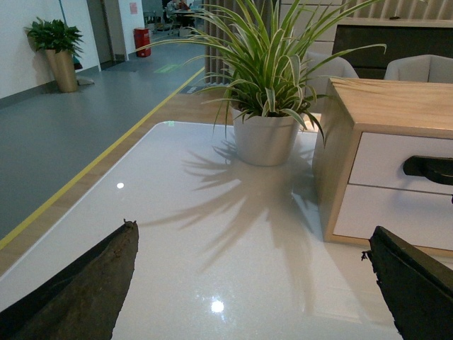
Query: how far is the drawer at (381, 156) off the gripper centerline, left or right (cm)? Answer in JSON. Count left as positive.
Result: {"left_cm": -19.4}
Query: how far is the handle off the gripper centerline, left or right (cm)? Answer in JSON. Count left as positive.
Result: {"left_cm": -24.7}
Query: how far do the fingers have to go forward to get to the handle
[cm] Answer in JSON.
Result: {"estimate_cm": 22.0}
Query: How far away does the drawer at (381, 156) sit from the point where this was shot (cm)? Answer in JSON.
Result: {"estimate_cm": 36.6}
